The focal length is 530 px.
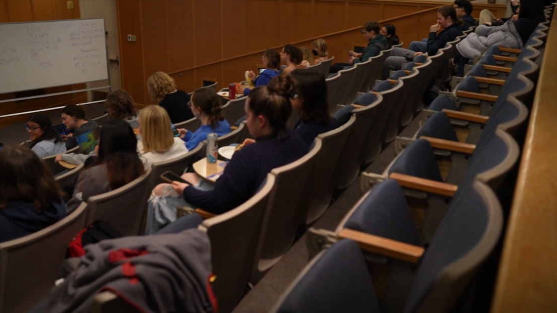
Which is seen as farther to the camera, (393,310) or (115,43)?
(115,43)

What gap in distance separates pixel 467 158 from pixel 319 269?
1.09 meters

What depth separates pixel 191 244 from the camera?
132 centimetres

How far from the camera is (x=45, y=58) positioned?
8.22m

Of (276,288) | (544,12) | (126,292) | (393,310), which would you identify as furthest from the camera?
(544,12)

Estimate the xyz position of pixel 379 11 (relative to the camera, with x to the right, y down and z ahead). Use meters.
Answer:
(1.42, -2.03, 7.49)

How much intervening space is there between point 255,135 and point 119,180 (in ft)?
2.37

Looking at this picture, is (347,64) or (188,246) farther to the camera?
(347,64)

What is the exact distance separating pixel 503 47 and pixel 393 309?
337 cm

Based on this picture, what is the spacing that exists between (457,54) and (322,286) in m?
4.13

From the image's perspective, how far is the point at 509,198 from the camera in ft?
5.67

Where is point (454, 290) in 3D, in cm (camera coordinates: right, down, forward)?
(31, 24, 95)

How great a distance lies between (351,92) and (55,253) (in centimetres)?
330

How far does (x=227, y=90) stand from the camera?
594cm

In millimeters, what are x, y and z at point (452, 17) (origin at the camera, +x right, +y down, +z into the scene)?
(1704, -1358, 5238)

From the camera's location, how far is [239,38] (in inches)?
350

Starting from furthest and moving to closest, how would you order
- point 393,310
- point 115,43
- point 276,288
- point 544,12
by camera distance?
point 115,43, point 544,12, point 276,288, point 393,310

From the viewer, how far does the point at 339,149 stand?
250 centimetres

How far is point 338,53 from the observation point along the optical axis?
7929 millimetres

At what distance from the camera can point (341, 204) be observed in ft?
9.24

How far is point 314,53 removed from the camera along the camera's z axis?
245 inches

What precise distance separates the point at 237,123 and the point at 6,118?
248 inches

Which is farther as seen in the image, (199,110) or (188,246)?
(199,110)
